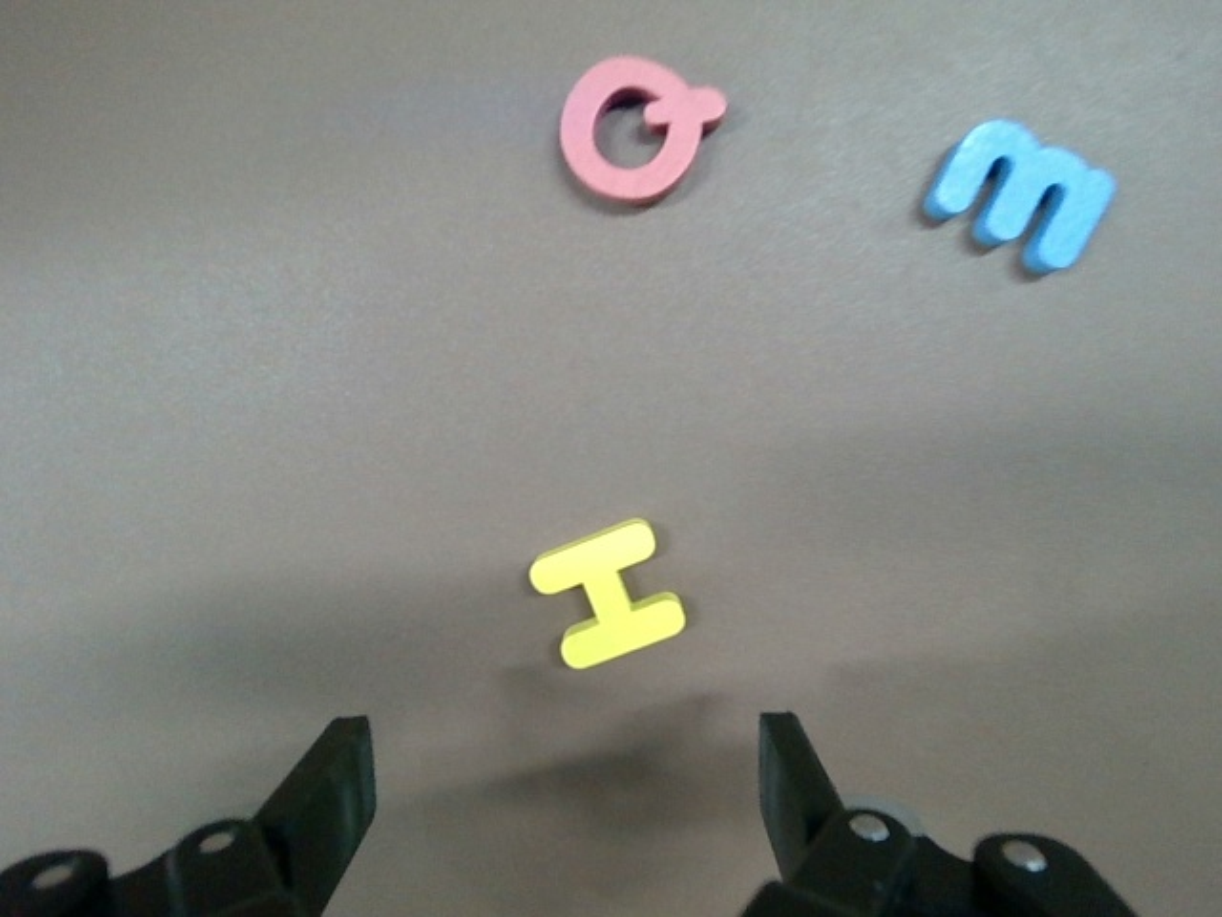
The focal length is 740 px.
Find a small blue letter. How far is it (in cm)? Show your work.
Position in the image: (1037, 172)
Edges: (948, 156), (1091, 233)
Apparent span = √((1091 - 948)² + (233 - 156)²) = 162 px
Real span ≈ 3.8 cm
Distance from the camera = focal length · real span / apparent span = 740 · 3.8 / 162 = 17.4 cm
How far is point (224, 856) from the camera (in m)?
0.102
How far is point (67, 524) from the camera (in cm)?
19.4
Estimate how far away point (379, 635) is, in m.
0.194
